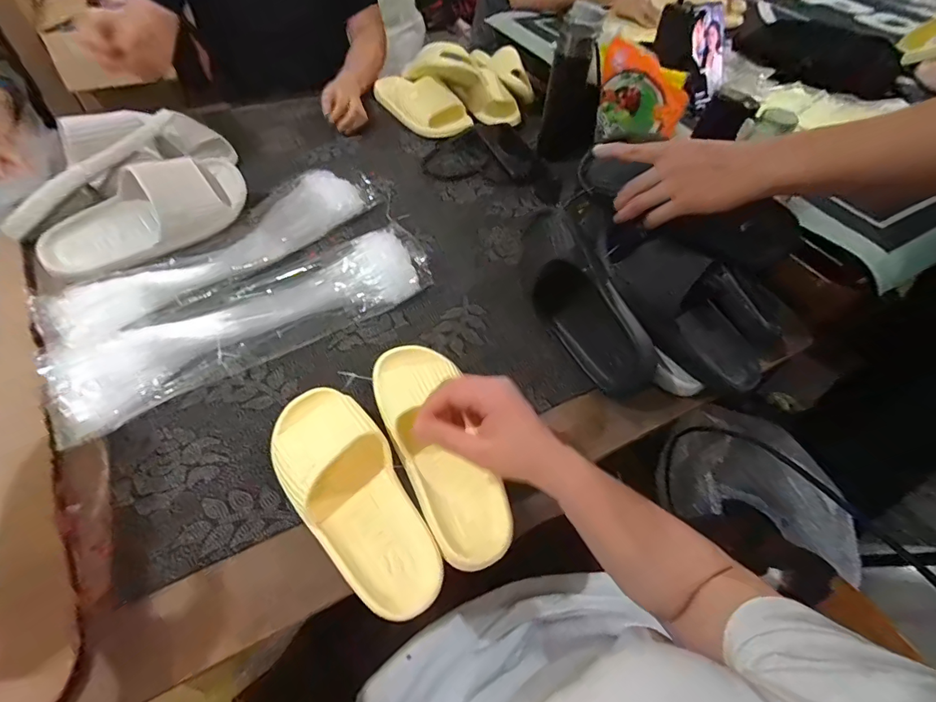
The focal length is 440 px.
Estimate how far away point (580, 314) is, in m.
0.497
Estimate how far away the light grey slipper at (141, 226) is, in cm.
60.8
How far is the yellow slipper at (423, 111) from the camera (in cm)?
92.8
